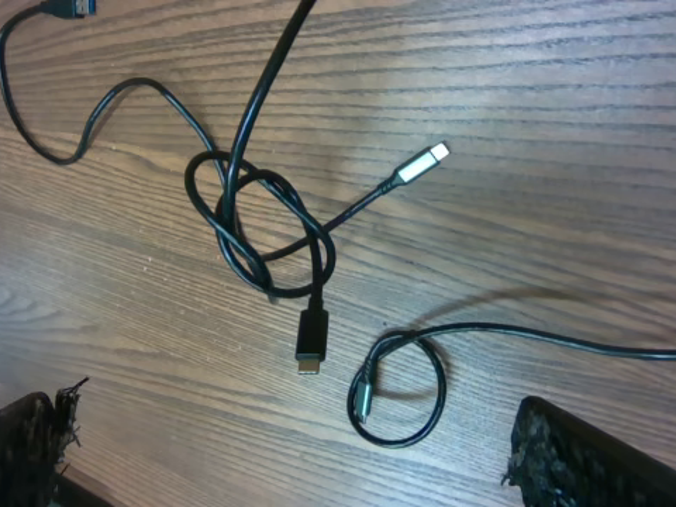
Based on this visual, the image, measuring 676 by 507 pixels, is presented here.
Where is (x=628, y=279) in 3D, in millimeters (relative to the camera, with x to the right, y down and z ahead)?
(141, 13, 237)

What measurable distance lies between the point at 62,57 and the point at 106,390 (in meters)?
0.286

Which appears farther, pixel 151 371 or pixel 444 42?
pixel 151 371

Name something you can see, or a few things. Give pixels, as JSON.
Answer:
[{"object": "knotted cables", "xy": [262, 231]}]

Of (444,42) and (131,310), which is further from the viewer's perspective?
(131,310)

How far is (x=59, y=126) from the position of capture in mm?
339

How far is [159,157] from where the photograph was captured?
31.4cm

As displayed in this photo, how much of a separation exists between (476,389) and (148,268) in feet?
0.815

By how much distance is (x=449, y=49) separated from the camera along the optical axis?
0.236 metres

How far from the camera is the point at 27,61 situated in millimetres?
335

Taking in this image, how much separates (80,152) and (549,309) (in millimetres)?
339

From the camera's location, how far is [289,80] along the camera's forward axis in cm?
26.8

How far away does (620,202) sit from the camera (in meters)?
0.229

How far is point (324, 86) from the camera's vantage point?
0.262 m

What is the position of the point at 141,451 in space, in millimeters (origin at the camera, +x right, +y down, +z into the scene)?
(-182, 183, 406)

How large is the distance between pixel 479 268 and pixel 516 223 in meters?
0.031

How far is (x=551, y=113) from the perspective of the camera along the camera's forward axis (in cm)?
22.9

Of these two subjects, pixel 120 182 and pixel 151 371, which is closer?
pixel 120 182
